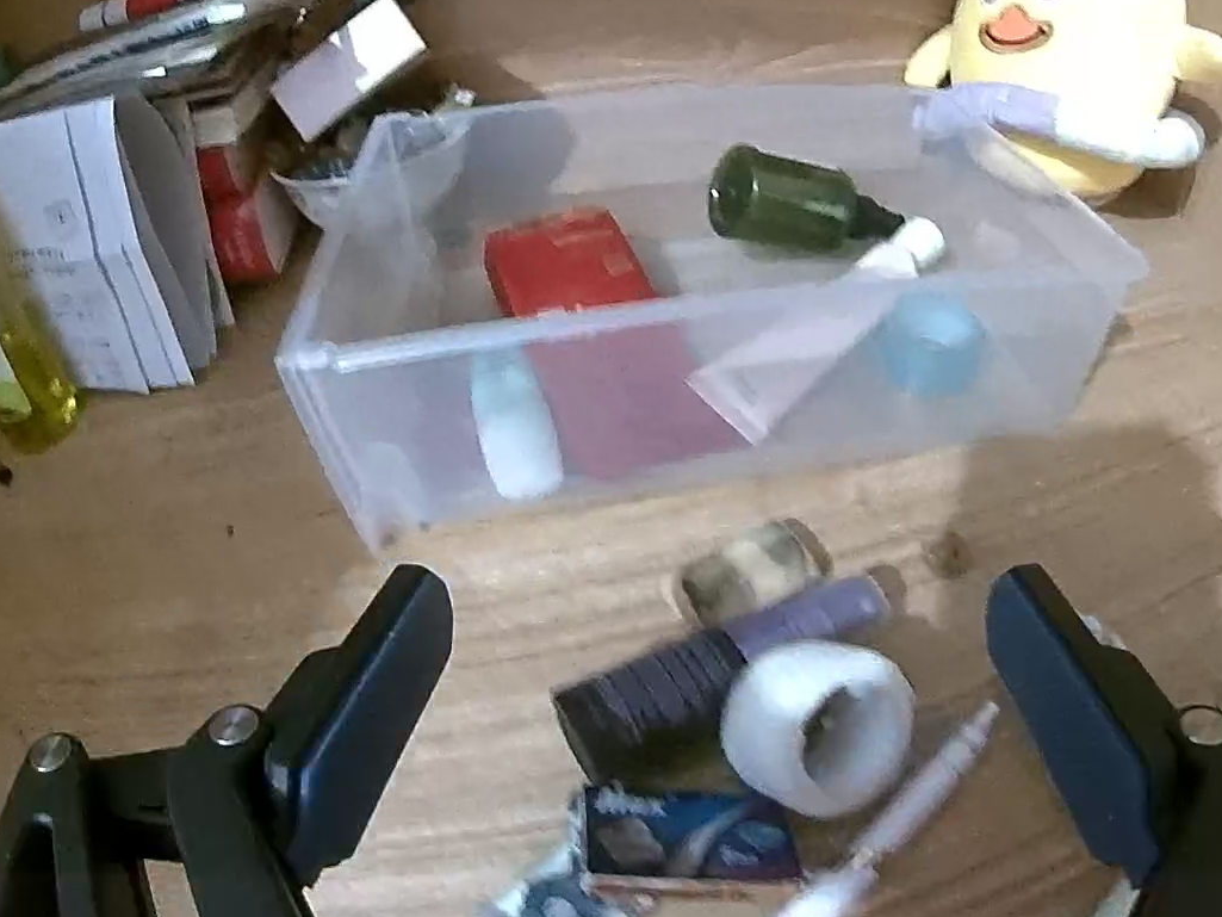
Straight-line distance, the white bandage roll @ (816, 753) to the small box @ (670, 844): 3.8 centimetres.
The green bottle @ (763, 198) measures 3.7 centimetres across.
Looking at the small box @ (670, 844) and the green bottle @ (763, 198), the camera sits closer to the small box.
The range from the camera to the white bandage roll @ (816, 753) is 14.7 centimetres.
